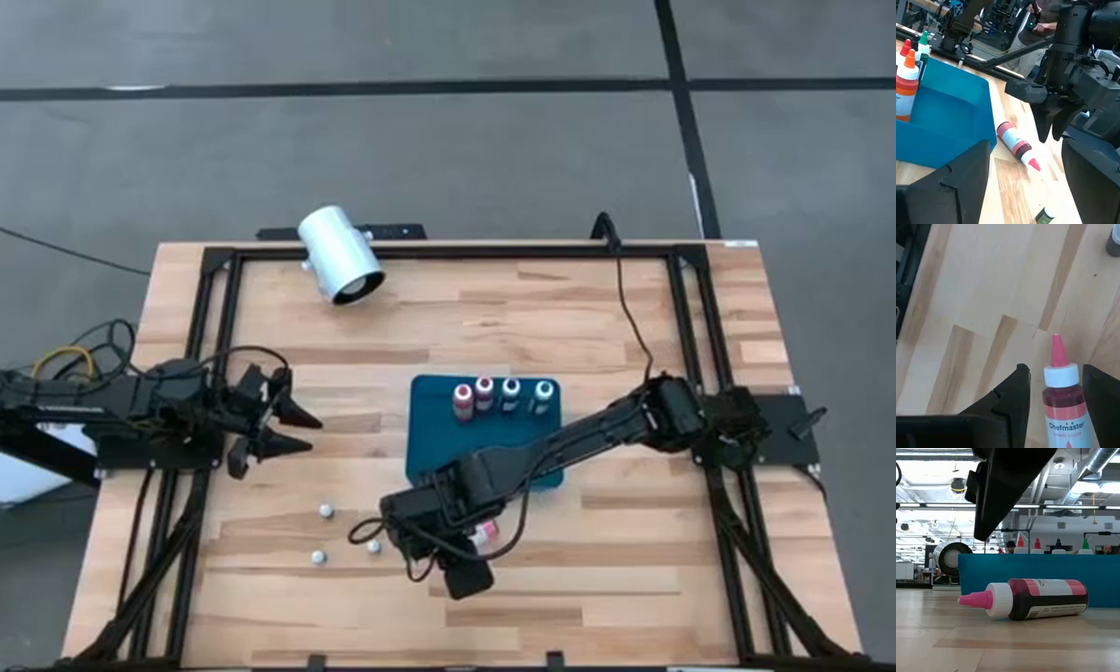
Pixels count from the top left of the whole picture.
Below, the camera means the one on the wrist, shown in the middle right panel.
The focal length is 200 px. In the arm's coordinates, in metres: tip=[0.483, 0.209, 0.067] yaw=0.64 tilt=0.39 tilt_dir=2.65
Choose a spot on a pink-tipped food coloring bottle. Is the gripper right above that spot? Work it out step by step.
Pink-tipped food coloring bottle: at (1062, 401)
Where the gripper would land: (1061, 361)
Offset right in the picture: about 0.003 m
Offset up in the picture: about -0.025 m
Picture right, in the arm's axes = (cos(yaw), sin(yaw)) = (cos(0.64), sin(0.64)) = (0.802, 0.597)
Picture up, in the arm's axes = (-sin(yaw), cos(yaw)) = (-0.597, 0.802)
Move = offset right * picture right + offset up * picture up = 0.003 * (0.802, 0.597) + (-0.025) * (-0.597, 0.802) = (0.017, -0.018) m
Goal = tip + move = (0.483, 0.209) + (0.017, -0.018) = (0.500, 0.191) m
Distance to move = sqrt(0.017^2 + (-0.018)^2) = 0.025 m
Lined up (within 0.02 m)? 0.025 >= 0.02, so no
